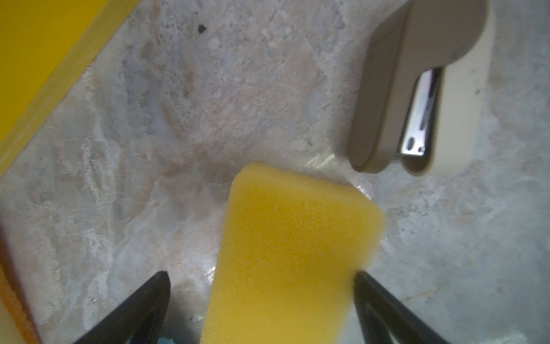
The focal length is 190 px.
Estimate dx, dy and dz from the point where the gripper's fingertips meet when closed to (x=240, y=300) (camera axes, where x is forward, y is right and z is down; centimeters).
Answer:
(0.1, -0.9, 0.9)

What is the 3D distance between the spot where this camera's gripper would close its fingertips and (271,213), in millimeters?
36

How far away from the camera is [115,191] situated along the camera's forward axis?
11.7 centimetres

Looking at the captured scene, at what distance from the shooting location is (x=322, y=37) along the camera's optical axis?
91 mm

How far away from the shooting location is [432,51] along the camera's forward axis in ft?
0.217

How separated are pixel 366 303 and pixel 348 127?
7.7cm

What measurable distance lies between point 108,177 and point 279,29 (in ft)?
0.399

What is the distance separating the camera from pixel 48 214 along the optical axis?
0.405ft

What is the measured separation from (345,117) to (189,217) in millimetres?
103

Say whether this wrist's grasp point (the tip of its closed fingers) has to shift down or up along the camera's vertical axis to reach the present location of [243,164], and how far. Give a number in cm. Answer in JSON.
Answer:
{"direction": "up", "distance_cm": 5.5}

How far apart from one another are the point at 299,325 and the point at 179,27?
0.490 feet

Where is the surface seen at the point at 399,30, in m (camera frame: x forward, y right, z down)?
(0.069, 0.050, -0.048)

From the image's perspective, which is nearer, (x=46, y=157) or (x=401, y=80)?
(x=401, y=80)

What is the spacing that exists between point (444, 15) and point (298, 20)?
5.4 cm

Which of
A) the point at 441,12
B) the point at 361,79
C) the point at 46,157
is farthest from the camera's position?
the point at 46,157

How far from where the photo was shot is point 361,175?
0.339ft

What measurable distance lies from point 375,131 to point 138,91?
0.382 feet

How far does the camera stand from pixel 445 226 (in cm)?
10.7

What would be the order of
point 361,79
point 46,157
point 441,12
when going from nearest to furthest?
1. point 441,12
2. point 361,79
3. point 46,157

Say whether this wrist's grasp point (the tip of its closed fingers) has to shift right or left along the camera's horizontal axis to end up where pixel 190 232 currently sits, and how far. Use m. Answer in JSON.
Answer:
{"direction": "left", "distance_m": 0.042}

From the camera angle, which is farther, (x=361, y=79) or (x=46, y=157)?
(x=46, y=157)

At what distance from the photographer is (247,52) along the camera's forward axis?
3.72 inches

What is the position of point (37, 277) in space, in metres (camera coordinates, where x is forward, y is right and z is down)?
(0.135, -0.157, 0.070)

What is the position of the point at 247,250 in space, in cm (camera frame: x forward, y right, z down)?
(8.8, -0.6, 3.4)

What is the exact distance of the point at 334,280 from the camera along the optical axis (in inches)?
3.47

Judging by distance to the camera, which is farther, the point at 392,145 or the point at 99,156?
the point at 99,156

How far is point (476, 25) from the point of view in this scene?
63mm
